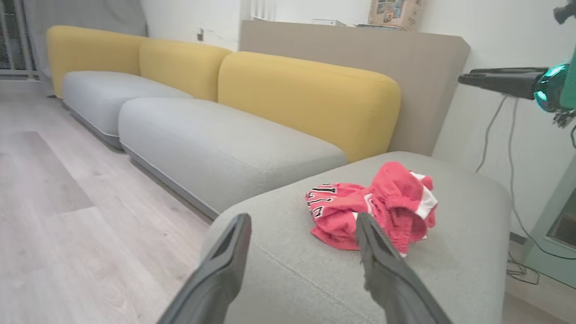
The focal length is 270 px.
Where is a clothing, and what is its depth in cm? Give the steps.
Pixel: (398, 200)
Endpoints: (315, 222), (436, 201)
Apparent span = sqrt((436 - 315)**2 + (222 - 201)**2) = 123 px
Physical span ~ 20.6 cm
Distance from the camera = focal length * physical span / apparent span = 270 * 20.6 / 123 = 45.2 cm
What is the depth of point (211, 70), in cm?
177.6
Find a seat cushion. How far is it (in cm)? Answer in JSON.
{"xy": [305, 318], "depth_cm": 41.3}
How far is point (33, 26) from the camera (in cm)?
233.9
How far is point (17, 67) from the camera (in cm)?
251.9
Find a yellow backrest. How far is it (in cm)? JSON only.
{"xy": [330, 100], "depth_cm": 127.5}
